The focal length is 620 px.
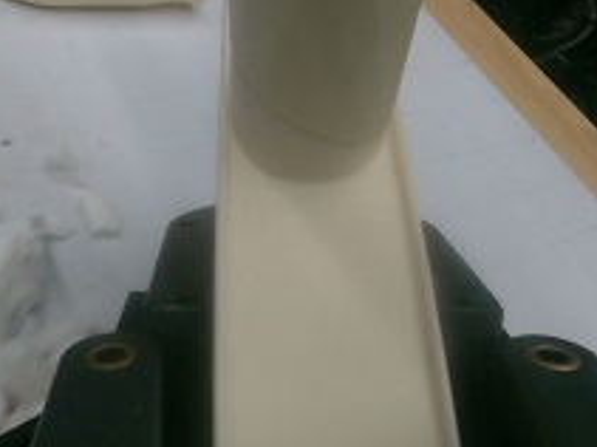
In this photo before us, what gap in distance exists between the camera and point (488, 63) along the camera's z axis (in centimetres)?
40.7

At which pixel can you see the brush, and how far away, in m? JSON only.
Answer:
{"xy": [329, 372], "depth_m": 0.076}

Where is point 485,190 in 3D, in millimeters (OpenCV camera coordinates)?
(88, -15, 302)

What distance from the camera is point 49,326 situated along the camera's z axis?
0.572 feet

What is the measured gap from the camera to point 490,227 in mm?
286

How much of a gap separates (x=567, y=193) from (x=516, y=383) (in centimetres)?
28.4

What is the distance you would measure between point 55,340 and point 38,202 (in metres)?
0.051

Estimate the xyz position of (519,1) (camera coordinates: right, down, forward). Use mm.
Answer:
(557, -565, 1631)

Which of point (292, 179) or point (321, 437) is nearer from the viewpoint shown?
point (321, 437)

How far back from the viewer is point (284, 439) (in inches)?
2.77

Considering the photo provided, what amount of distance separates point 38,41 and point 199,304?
20.5 centimetres

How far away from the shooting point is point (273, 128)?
9.4 centimetres

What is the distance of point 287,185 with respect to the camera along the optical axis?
93 millimetres

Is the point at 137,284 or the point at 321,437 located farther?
the point at 137,284

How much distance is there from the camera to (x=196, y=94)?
0.860ft

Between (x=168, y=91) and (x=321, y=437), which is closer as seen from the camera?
(x=321, y=437)

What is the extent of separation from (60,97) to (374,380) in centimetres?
19.7

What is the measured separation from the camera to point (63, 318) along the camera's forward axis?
178 mm
